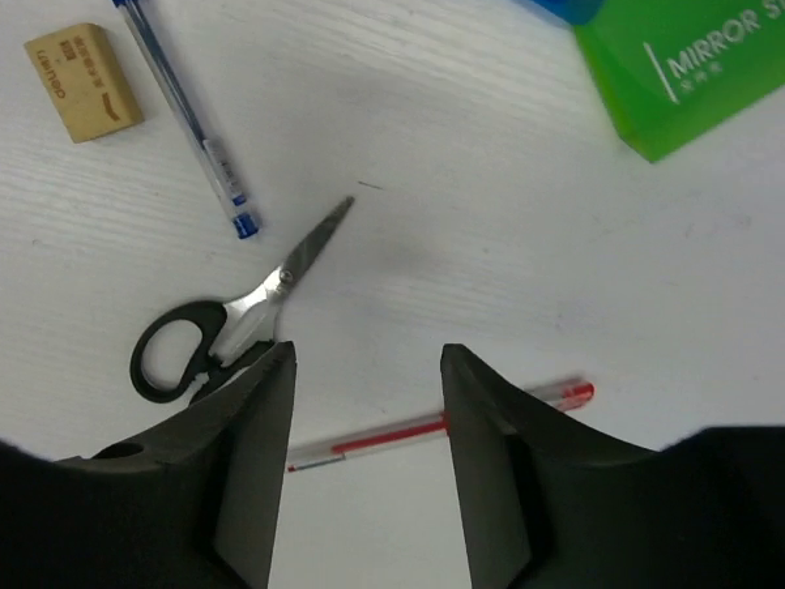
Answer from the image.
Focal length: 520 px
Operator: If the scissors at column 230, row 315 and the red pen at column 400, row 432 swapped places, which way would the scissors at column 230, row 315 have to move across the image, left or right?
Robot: right
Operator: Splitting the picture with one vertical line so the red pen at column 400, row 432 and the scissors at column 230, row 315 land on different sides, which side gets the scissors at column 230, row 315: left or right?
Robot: left
